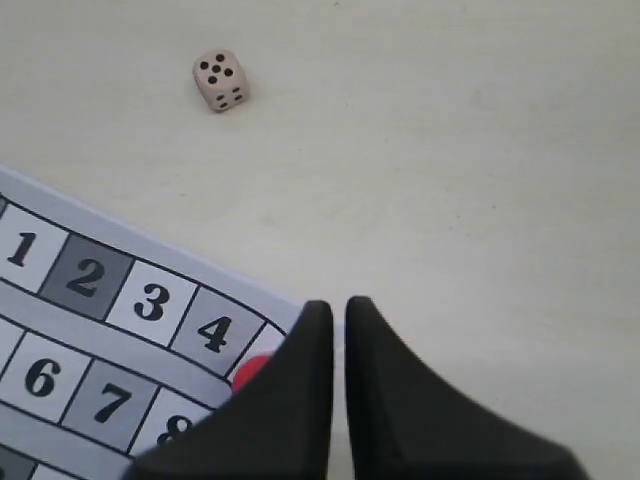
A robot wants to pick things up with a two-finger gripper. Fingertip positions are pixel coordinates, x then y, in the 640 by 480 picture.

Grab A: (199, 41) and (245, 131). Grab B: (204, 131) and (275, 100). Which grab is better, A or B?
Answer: A

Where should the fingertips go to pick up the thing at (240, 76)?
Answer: [[188, 105], [255, 68]]

